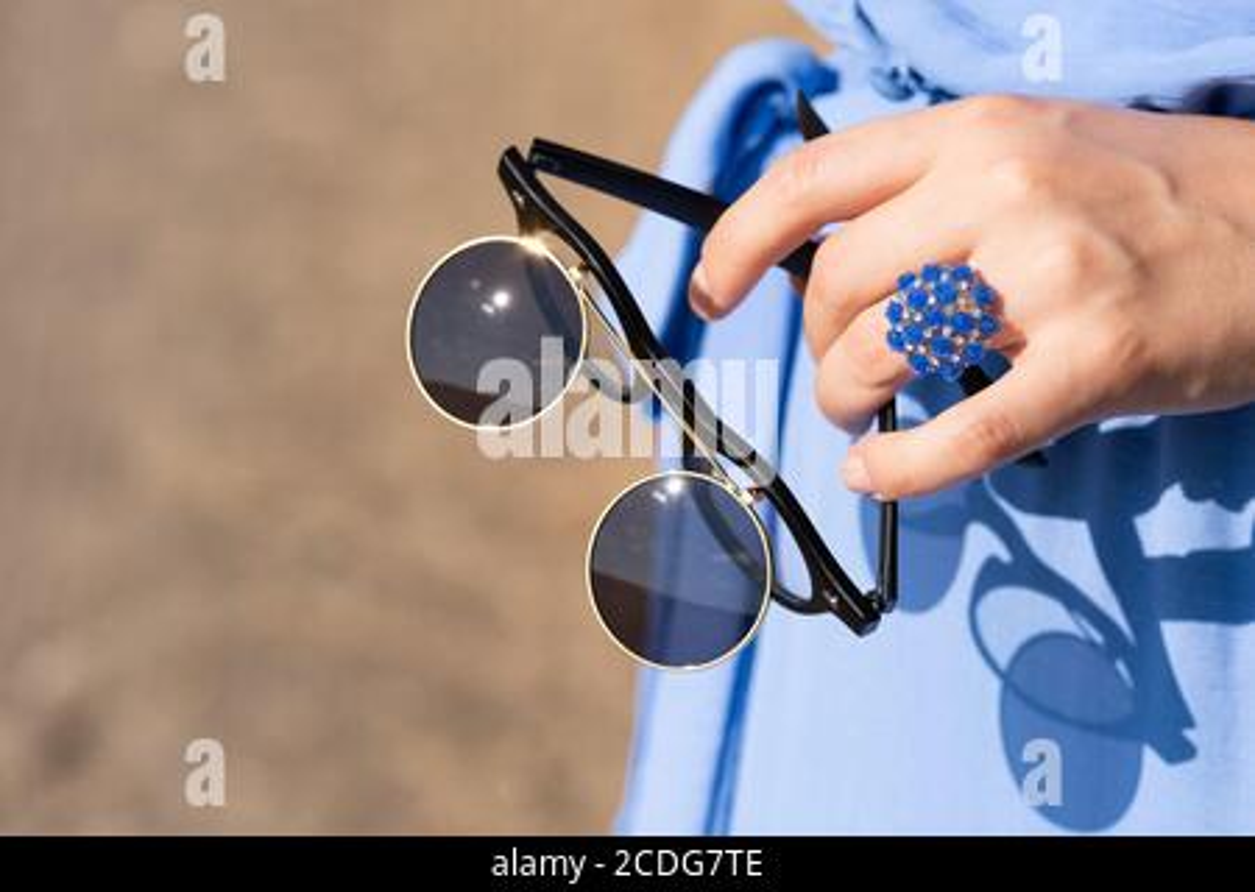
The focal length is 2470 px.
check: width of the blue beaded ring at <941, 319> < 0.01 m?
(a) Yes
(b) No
b
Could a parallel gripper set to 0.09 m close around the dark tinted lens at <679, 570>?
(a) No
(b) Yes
b
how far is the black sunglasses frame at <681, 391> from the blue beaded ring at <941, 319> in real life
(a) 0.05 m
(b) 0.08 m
b
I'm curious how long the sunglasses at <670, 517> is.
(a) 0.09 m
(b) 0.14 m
b
